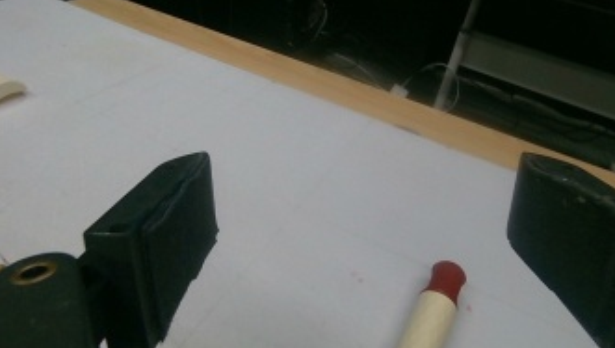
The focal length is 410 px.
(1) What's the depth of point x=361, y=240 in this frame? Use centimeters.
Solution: around 28.8 cm
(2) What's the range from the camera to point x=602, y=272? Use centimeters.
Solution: around 6.9 cm
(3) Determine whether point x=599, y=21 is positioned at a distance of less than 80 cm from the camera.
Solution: nope
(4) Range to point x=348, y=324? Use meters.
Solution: around 0.239 m
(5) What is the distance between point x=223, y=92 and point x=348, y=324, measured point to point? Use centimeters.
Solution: around 27.4 cm
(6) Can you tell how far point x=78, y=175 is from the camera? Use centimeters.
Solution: around 31.2 cm
